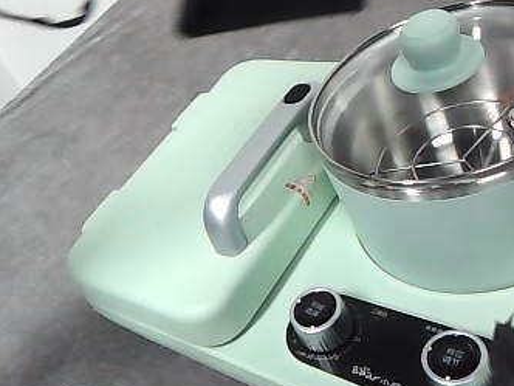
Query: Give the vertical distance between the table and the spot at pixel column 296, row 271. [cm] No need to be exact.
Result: ~5 centimetres
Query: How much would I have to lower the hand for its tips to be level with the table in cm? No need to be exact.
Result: ~29 centimetres
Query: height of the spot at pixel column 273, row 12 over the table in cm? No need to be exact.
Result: ~24 centimetres
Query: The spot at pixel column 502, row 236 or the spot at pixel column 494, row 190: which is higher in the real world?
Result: the spot at pixel column 494, row 190
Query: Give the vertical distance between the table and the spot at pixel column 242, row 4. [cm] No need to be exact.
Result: ~24 centimetres
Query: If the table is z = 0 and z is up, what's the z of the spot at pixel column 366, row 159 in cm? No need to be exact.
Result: ~12 centimetres
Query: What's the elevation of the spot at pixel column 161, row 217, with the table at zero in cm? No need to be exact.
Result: ~9 centimetres
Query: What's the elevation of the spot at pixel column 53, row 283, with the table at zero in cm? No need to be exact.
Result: ~0 centimetres
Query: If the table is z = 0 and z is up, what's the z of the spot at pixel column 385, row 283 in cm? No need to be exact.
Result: ~5 centimetres
